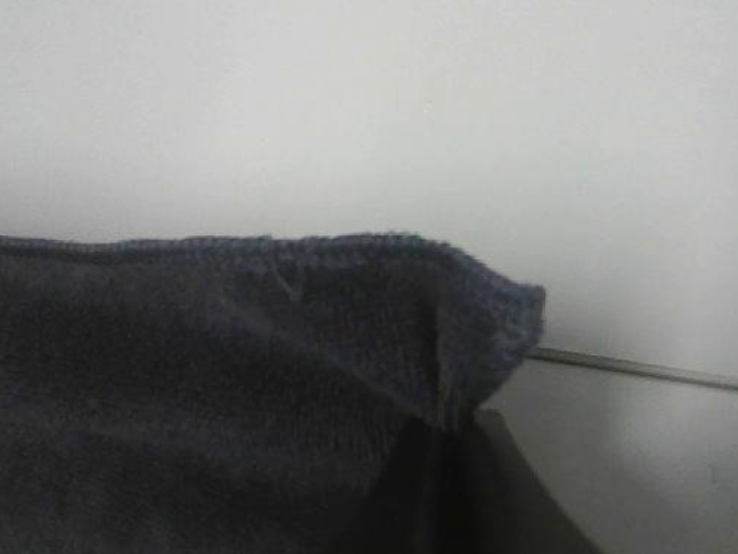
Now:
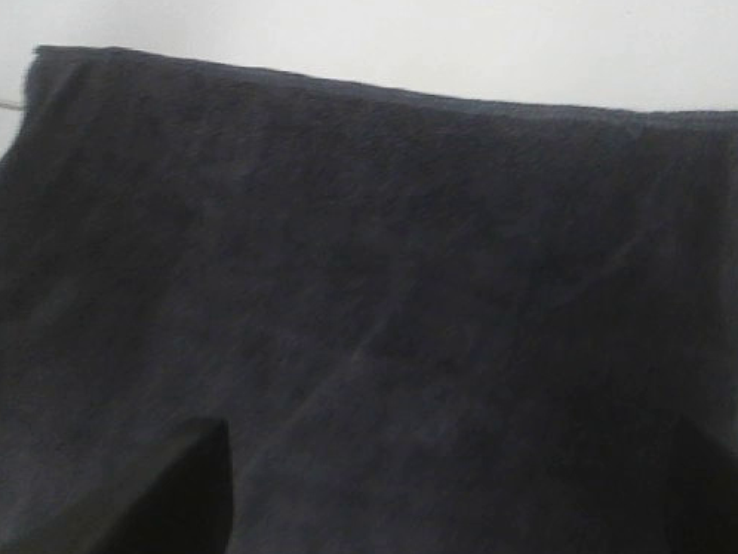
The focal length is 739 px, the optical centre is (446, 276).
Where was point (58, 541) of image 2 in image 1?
on the gripper
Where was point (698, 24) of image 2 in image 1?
[517, 96]
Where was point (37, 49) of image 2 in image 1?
out of view
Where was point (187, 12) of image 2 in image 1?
out of view
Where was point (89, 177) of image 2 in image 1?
out of view
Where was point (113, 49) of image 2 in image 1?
out of view
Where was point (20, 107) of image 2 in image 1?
out of view
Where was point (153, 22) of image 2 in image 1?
out of view
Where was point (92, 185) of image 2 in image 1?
out of view
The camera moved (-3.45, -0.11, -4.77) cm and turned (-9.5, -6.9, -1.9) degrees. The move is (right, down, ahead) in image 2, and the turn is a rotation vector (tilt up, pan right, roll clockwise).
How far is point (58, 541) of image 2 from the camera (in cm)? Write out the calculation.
In image 1: it moves with the camera, so can't triangulate
Depth by eye ≈ 8.0 cm
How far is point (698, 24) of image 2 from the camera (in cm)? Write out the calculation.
In image 1: (517, 96)
Lens distortion: small
Without the rotation = (517, 96) rotated by (9.5, 6.9, 1.9) degrees = (624, -42)
Parallax in x = 624 - 698 = -74 px
Pixels from centre = 624 - 446 = 178 px
Depth = (focal length * move right - pixels from centre * move ahead) / parallax = (739 * (-3.45) - 178 * (-4.77)) / (-74) = (-2549.55 - (-849.06)) / (-74) = -1700.49 / (-74) = 23.0 cm
